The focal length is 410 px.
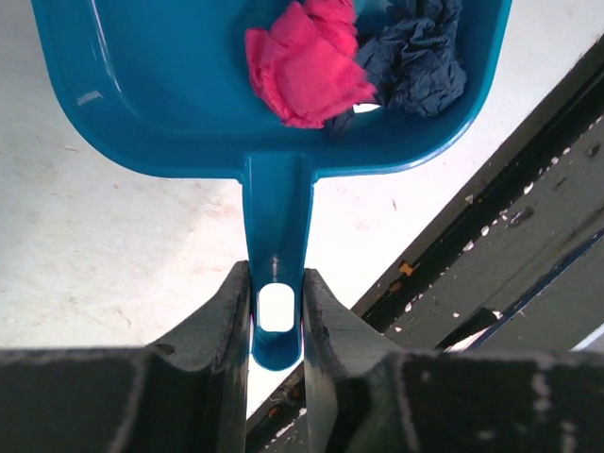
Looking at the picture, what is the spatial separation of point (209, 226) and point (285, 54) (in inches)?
5.57

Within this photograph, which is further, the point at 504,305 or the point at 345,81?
the point at 504,305

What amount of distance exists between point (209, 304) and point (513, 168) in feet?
0.67

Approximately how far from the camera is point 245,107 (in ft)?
0.41

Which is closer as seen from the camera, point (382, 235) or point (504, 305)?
point (382, 235)

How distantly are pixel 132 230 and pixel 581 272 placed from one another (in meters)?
0.28

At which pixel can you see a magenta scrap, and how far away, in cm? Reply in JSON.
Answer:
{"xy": [309, 61], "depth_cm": 10.6}

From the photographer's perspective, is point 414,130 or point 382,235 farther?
point 382,235

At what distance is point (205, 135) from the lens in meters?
0.13

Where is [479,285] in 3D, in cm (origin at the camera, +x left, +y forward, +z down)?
(-11.3, 26.1, 3.7)

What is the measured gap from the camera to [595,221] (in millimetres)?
247

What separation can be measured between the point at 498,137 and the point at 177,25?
18.1 cm

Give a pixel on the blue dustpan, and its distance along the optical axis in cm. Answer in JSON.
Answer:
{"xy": [168, 85], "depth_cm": 12.0}

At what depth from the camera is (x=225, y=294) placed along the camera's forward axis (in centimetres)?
11.0

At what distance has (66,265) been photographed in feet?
0.77

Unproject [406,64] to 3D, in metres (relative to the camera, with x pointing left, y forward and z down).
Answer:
(-0.029, 0.113, -0.045)

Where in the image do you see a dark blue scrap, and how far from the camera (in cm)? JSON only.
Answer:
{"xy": [417, 52], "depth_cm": 10.9}

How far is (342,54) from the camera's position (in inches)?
4.14

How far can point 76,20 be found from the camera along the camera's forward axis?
103mm

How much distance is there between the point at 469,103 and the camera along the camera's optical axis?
0.367 feet
